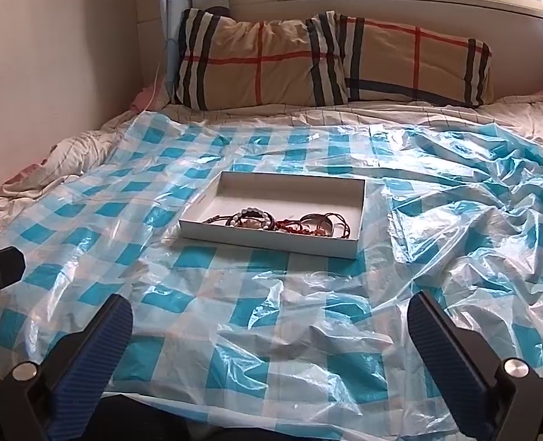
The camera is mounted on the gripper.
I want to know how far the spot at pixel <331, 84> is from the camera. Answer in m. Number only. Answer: 1.136
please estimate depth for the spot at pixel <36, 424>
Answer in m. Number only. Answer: 0.053
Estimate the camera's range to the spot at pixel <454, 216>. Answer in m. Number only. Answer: 0.518
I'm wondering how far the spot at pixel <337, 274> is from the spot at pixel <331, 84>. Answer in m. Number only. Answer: 0.864
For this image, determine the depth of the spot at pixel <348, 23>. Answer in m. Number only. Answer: 1.109
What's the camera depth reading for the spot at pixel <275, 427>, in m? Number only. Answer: 0.249
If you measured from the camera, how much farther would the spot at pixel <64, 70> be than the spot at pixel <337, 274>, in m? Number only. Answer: 0.502
